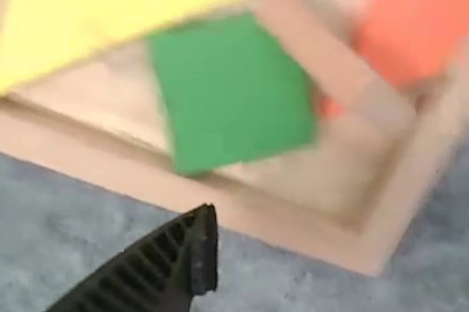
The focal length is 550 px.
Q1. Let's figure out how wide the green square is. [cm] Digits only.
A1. 3.5

